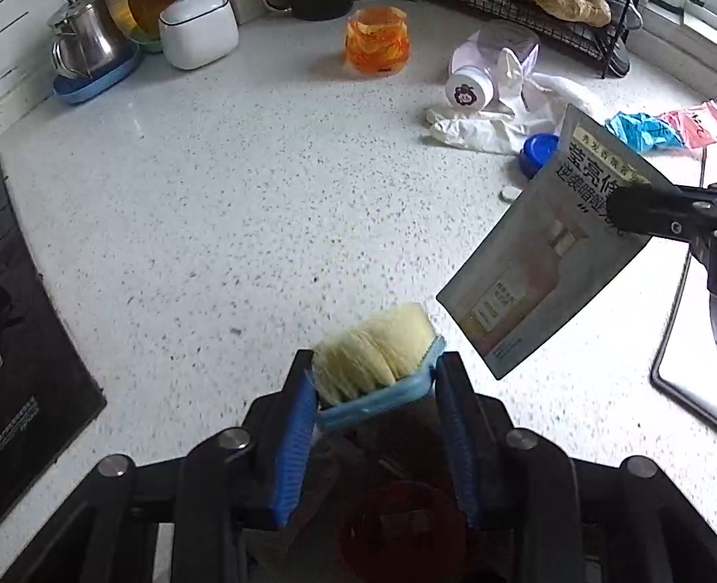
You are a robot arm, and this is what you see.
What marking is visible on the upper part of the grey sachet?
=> The upper part of the grey sachet bears dark printed Chinese characters.
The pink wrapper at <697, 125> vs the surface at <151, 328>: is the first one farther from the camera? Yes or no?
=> Yes
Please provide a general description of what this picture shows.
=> The picture shows black gripper jaws holding a cream-coloured, fluffy item with a blue base, while another black gripper holds a grey sachet and various household items lie in the background.
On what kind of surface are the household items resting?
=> A pale, speckled countertop.
